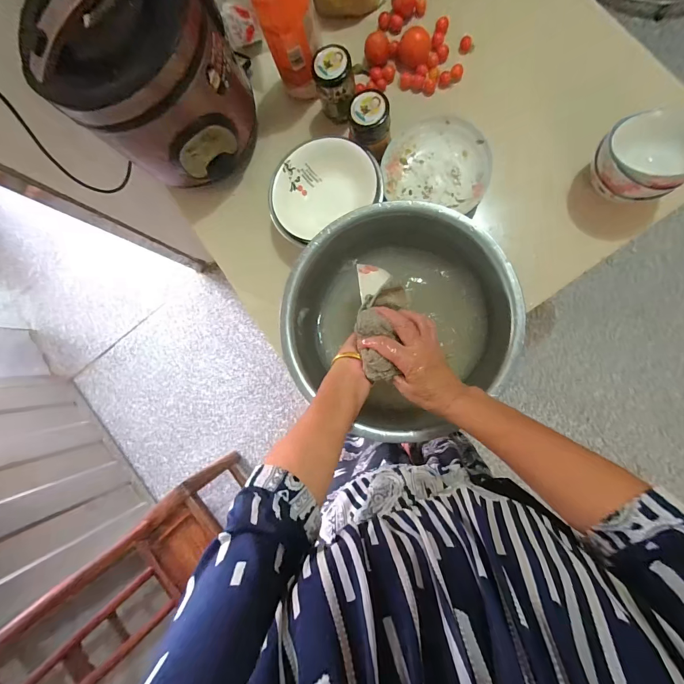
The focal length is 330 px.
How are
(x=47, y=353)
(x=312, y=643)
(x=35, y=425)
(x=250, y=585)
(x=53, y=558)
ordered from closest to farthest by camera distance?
(x=312, y=643), (x=250, y=585), (x=53, y=558), (x=35, y=425), (x=47, y=353)

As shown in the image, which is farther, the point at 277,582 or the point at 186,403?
the point at 186,403

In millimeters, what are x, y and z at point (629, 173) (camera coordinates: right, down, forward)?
(393, -230, 456)

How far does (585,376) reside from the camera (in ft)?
3.463

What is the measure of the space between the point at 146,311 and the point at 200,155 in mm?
1000

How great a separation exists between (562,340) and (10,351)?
75.81 inches

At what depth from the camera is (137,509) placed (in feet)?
3.969

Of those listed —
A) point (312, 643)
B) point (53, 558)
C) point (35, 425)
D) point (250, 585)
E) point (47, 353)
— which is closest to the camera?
point (312, 643)

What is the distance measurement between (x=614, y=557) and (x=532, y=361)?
0.917 metres

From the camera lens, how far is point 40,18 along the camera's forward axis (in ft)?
1.374

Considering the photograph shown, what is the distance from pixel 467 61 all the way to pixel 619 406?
1.034 metres

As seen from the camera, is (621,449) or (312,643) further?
(621,449)

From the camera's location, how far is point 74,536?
1.008 metres

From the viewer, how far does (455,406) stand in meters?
0.373

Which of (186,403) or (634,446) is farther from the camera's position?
(186,403)

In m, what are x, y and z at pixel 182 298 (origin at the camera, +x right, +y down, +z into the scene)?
(-0.608, -0.166, 1.274)

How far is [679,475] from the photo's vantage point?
0.984 m

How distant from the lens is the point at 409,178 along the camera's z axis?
566mm

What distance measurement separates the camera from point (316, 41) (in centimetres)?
53.0

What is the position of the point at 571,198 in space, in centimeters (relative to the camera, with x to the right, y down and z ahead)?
(45.3, -28.4, 65.9)

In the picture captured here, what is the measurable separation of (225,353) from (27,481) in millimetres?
734

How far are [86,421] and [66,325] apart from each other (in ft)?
1.305

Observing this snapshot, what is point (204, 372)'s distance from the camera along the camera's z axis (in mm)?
1257
